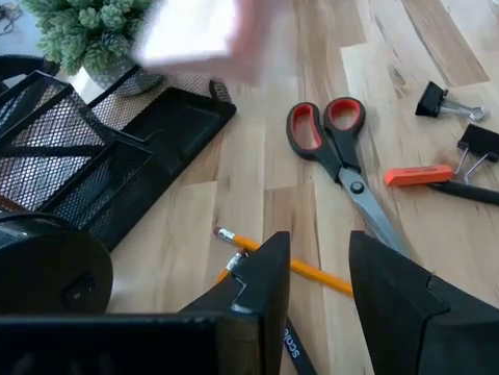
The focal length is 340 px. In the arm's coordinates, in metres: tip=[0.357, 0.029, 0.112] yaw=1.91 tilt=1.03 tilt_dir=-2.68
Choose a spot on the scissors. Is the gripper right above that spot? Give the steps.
Scissors: at (340, 163)
Where the gripper would land: (354, 348)
Error right in the picture ≈ 0.005 m (measured in the arm's xy plane; from this camera angle, the point appears left of the landing spot)
Error up in the picture ≈ 0.139 m
Picture right, in the arm's axes = (cos(yaw), sin(yaw)) = (cos(1.91), sin(1.91)) = (-0.333, 0.943)
Picture up, in the arm's axes = (-sin(yaw), cos(yaw)) = (-0.943, -0.333)
Move = error right · picture right + error up · picture up = 0.005 · (-0.333, 0.943) + 0.139 · (-0.943, -0.333) = (-0.133, -0.042) m
Target = tip + move = (0.357, 0.029) + (-0.133, -0.042) = (0.224, -0.013) m
Distance to move = √((-0.133)² + (-0.042)²) = 0.139 m
Lined up (within 0.02 m)? 0.139 ≥ 0.02, so no
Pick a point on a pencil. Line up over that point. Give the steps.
Pencil: at (308, 271)
Where the gripper would land: (354, 348)
Error right in the picture ≈ -0.027 m
Error up in the picture ≈ 0.050 m
Picture right, in the arm's axes = (cos(yaw), sin(yaw)) = (cos(1.91), sin(1.91)) = (-0.333, 0.943)
Picture up, in the arm's axes = (-sin(yaw), cos(yaw)) = (-0.943, -0.333)
Move = error right · picture right + error up · picture up = -0.027 · (-0.333, 0.943) + 0.050 · (-0.943, -0.333) = (-0.038, -0.042) m
Target = tip + move = (0.357, 0.029) + (-0.038, -0.042) = (0.319, -0.013) m
Distance to move = √((-0.038)² + (-0.042)²) = 0.057 m
Lined up already (within 0.02 m)? 0.057 ≥ 0.02, so no
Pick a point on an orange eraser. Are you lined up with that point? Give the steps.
Orange eraser: at (437, 173)
Where the gripper would land: (354, 348)
Error right in the picture ≈ 0.075 m
Error up in the picture ≈ 0.113 m
Picture right, in the arm's axes = (cos(yaw), sin(yaw)) = (cos(1.91), sin(1.91)) = (-0.333, 0.943)
Picture up, in the arm's axes = (-sin(yaw), cos(yaw)) = (-0.943, -0.333)
Move = error right · picture right + error up · picture up = 0.075 · (-0.333, 0.943) + 0.113 · (-0.943, -0.333) = (-0.132, 0.033) m
Target = tip + move = (0.357, 0.029) + (-0.132, 0.033) = (0.225, 0.062) m
Distance to move = √((-0.132)² + 0.033²) = 0.136 m
Lined up (within 0.02 m)? 0.136 ≥ 0.02, so no
